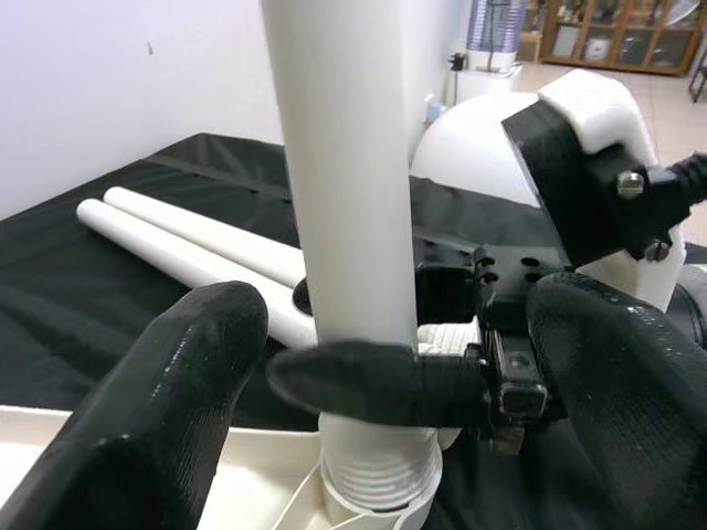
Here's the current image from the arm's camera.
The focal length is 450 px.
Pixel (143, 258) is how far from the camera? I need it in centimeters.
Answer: Approx. 38.3 cm
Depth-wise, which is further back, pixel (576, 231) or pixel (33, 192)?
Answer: Pixel (33, 192)
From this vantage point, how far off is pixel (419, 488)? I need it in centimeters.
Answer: Approx. 18.7 cm
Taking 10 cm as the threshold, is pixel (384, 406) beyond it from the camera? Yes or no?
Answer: Yes
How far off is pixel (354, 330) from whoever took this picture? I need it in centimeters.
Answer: Approx. 14.4 cm
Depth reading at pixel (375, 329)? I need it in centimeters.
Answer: Approx. 14.4 cm
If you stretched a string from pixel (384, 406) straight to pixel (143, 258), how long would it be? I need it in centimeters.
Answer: Approx. 31.6 cm
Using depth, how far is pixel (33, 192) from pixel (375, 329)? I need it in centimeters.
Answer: Approx. 50.2 cm
